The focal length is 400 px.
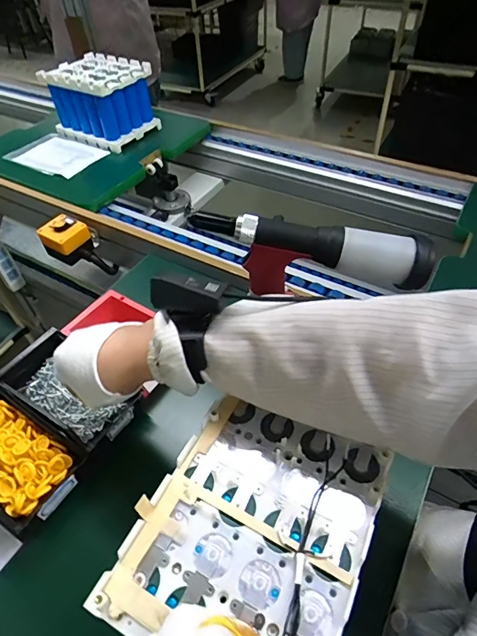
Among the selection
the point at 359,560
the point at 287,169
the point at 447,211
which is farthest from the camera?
the point at 287,169

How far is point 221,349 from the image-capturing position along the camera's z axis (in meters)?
0.355

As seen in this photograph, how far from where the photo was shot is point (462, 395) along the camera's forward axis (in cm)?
27.0

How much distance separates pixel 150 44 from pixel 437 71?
4.178ft

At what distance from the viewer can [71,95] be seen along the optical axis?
98.6 cm

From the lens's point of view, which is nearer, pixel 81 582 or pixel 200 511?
pixel 200 511

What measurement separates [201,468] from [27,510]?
0.239 metres

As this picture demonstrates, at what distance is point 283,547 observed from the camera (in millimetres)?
329

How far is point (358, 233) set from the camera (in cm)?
47.1

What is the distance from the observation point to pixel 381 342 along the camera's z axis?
0.996 feet

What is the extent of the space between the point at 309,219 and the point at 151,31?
107.4 centimetres

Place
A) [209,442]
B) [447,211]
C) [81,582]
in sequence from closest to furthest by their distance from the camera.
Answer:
[209,442] → [81,582] → [447,211]

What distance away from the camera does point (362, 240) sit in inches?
18.51

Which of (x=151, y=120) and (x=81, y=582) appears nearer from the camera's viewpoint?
(x=81, y=582)

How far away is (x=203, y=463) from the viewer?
379 millimetres

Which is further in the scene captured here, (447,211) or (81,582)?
(447,211)

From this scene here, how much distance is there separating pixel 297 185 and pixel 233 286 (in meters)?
0.451

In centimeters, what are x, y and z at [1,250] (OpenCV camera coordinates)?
(-70.5, -20.0, 119.7)

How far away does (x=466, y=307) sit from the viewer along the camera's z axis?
11.33 inches

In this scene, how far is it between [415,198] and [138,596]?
3.044 feet

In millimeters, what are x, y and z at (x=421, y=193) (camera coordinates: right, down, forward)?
(419, -286, 923)

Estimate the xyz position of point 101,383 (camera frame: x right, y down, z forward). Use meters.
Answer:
(-0.135, 0.065, 0.397)

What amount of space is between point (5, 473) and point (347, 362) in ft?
1.391
